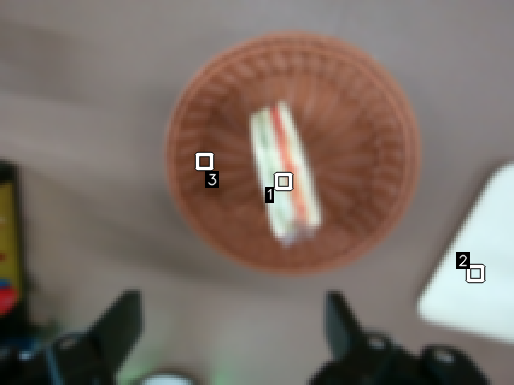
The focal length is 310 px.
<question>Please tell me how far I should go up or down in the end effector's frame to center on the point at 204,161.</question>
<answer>0.057 m up in the tool frame.</answer>
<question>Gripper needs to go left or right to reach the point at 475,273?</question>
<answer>Should be right.</answer>
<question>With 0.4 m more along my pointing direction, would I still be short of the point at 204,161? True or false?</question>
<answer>False.</answer>
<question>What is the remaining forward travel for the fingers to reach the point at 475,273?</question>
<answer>About 0.268 m.</answer>
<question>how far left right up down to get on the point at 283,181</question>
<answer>Needs 0.037 m right and 0.042 m up to point at the point at 283,181.</answer>
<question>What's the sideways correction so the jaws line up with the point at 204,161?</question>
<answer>0.058 m left, roughly.</answer>
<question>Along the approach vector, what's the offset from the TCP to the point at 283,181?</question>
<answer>About 0.161 m.</answer>
